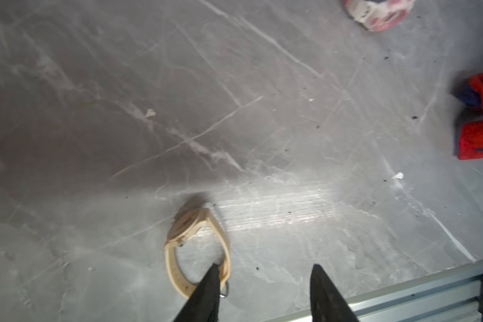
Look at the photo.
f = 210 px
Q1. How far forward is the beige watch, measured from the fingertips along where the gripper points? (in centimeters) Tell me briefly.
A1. The approach-axis offset between the TCP and the beige watch is 5.8 centimeters.

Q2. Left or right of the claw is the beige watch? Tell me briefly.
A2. In this image, the beige watch sits on the gripper's left.

